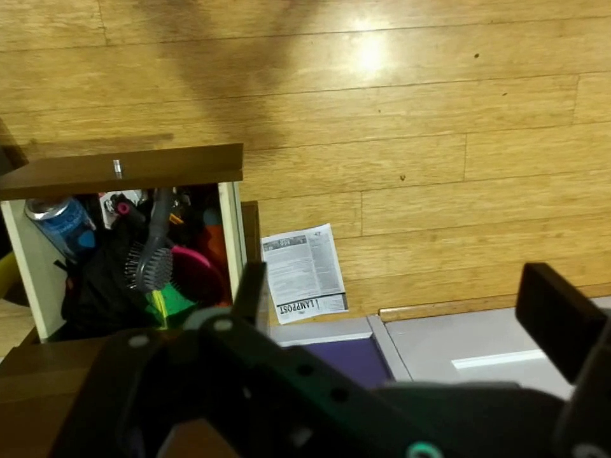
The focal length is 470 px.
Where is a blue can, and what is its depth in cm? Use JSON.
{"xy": [58, 215], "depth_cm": 66.5}
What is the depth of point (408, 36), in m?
1.171
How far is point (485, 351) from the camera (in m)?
1.287
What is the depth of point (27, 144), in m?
1.168
